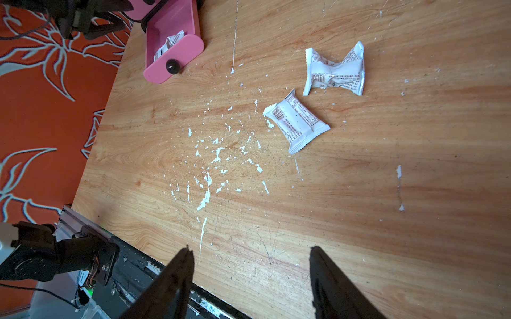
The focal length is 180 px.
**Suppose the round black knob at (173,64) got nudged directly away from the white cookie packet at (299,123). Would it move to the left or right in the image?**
left

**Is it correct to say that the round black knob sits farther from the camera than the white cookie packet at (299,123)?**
yes

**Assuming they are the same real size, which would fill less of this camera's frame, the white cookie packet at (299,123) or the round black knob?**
the round black knob

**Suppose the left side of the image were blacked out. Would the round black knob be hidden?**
yes

